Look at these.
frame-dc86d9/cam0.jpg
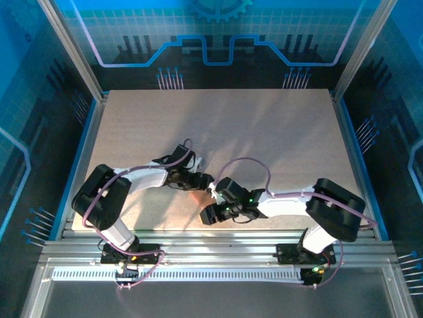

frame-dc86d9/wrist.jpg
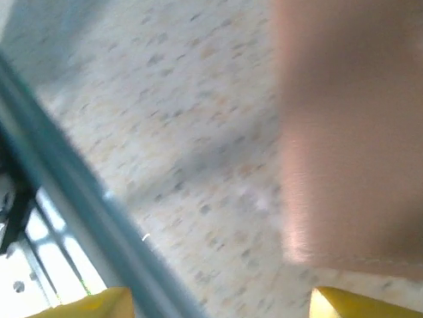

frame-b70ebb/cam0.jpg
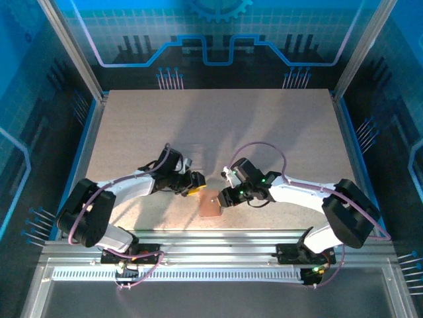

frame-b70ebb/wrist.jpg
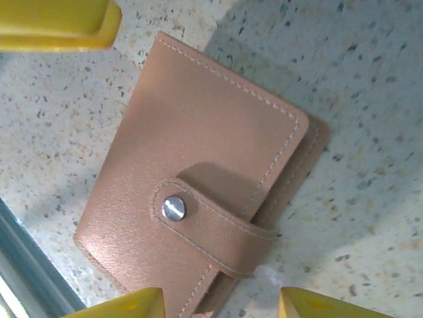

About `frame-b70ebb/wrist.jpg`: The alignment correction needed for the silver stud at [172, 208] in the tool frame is 1.7 cm left and 0.7 cm up.
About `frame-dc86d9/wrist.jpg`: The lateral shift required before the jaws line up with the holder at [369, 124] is 4.2 cm right.
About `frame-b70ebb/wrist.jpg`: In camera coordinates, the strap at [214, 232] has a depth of 12.0 cm.
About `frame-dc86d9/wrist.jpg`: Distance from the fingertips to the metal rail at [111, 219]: 10.0 cm.
